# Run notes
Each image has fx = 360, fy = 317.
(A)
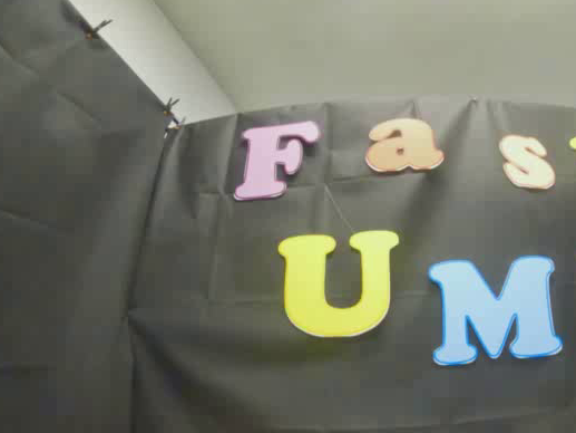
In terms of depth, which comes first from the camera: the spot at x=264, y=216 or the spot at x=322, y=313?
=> the spot at x=322, y=313
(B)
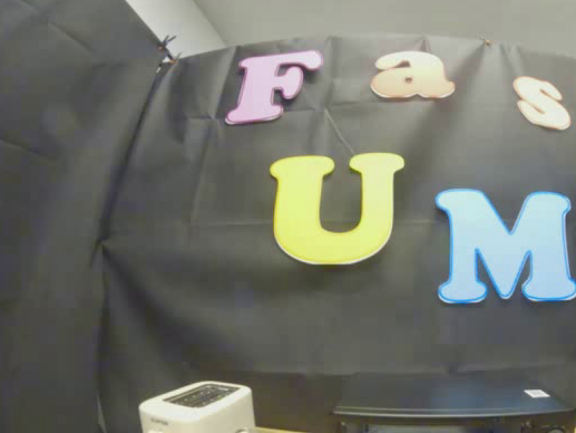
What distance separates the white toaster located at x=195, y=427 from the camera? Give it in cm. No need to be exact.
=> 46 cm
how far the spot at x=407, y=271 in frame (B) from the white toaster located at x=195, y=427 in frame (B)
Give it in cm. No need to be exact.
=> 65 cm
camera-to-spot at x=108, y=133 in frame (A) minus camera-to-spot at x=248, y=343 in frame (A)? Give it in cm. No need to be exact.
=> 28 cm
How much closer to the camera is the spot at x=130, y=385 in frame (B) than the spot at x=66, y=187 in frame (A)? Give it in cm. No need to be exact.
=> 14 cm
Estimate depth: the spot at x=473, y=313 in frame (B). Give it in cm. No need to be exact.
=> 77 cm
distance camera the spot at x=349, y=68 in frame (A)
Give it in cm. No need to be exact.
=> 222 cm
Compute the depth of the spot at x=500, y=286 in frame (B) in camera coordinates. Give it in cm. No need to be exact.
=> 77 cm
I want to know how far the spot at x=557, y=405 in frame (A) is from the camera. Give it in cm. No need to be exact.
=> 65 cm
